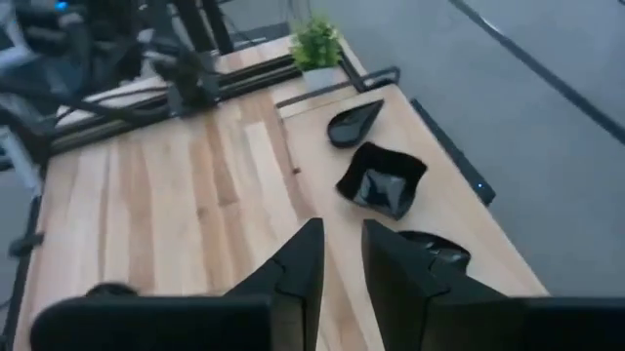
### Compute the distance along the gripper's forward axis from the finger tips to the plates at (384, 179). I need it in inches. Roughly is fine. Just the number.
11

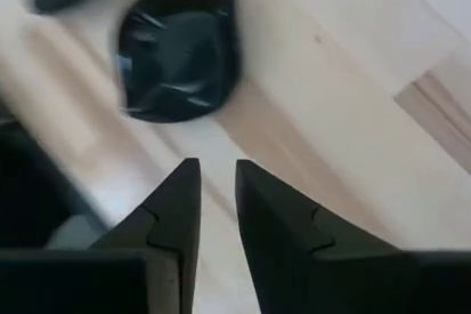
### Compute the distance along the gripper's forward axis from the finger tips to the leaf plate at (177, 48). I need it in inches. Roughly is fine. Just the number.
6

